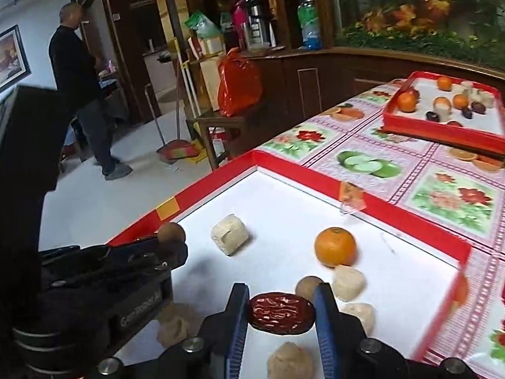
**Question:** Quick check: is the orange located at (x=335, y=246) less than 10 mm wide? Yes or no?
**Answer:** no

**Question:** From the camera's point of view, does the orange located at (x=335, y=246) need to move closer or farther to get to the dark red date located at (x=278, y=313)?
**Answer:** closer

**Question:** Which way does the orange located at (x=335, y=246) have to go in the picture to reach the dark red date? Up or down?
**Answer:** down

